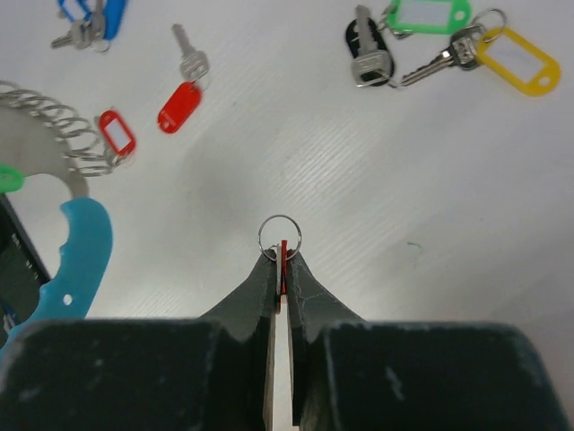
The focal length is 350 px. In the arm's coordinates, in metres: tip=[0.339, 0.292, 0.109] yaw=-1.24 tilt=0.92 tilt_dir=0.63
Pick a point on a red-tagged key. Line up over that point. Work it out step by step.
Red-tagged key: pixel (184, 101)
Going straight down, the gripper lands at: (335, 237)
Offset right in the picture: about -0.124 m
Offset up in the picture: about 0.106 m
Picture right, in the arm's axes = (cos(yaw), sin(yaw)) = (cos(-1.24), sin(-1.24)) = (0.325, -0.946)
Picture up, in the arm's axes = (-sin(yaw), cos(yaw)) = (0.946, 0.325)
Move = offset right * picture right + offset up * picture up = -0.124 * (0.325, -0.946) + 0.106 * (0.946, 0.325) = (0.060, 0.152) m
Goal = tip + move = (0.339, 0.292) + (0.060, 0.152) = (0.399, 0.444) m
Distance to move = sqrt(0.060^2 + 0.152^2) = 0.163 m
Already lined up (within 0.02 m)? 0.163 >= 0.02, so no
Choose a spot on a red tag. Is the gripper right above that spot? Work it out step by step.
Red tag: pixel (117, 132)
Going straight down, the gripper lands at: (335, 237)
Offset right in the picture: about -0.200 m
Offset up in the picture: about 0.087 m
Picture right, in the arm's axes = (cos(yaw), sin(yaw)) = (cos(-1.24), sin(-1.24)) = (0.325, -0.946)
Picture up, in the arm's axes = (-sin(yaw), cos(yaw)) = (0.946, 0.325)
Move = offset right * picture right + offset up * picture up = -0.200 * (0.325, -0.946) + 0.087 * (0.946, 0.325) = (0.017, 0.217) m
Goal = tip + move = (0.339, 0.292) + (0.017, 0.217) = (0.356, 0.509) m
Distance to move = sqrt(0.017^2 + 0.217^2) = 0.218 m
Lined up (within 0.02 m)? 0.218 >= 0.02, so no
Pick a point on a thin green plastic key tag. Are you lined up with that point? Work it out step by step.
Thin green plastic key tag: pixel (441, 17)
Going straight down, the gripper lands at: (335, 237)
Offset right in the picture: about 0.066 m
Offset up in the picture: about 0.137 m
Picture right, in the arm's axes = (cos(yaw), sin(yaw)) = (cos(-1.24), sin(-1.24)) = (0.325, -0.946)
Picture up, in the arm's axes = (-sin(yaw), cos(yaw)) = (0.946, 0.325)
Move = offset right * picture right + offset up * picture up = 0.066 * (0.325, -0.946) + 0.137 * (0.946, 0.325) = (0.151, -0.018) m
Goal = tip + move = (0.339, 0.292) + (0.151, -0.018) = (0.490, 0.274) m
Distance to move = sqrt(0.151^2 + (-0.018)^2) = 0.152 m
Lined up (within 0.02 m)? 0.152 >= 0.02, so no
